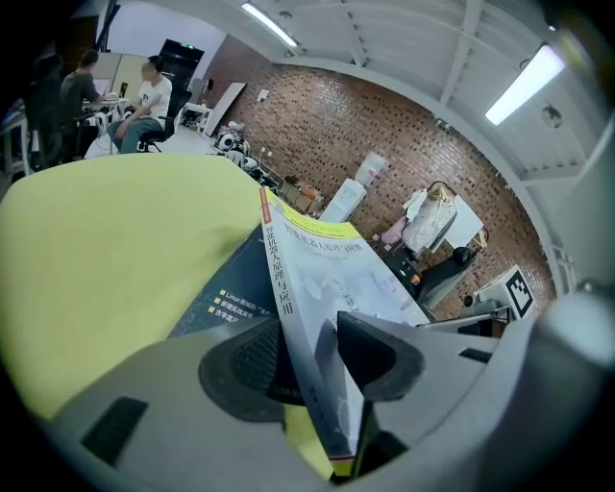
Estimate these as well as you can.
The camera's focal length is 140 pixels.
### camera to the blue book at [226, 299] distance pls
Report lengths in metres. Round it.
It's 0.1 m away.

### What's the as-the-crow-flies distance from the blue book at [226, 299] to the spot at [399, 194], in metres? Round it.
Roughly 2.3 m.

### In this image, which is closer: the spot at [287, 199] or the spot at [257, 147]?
Going with the spot at [287, 199].

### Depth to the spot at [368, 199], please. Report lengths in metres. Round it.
Roughly 2.1 m.

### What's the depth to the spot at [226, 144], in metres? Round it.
Approximately 2.5 m.

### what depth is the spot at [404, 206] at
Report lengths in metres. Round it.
About 1.6 m from the camera.

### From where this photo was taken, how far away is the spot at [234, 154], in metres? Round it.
About 1.7 m.

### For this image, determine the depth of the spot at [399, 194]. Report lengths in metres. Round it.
That's 1.9 m.

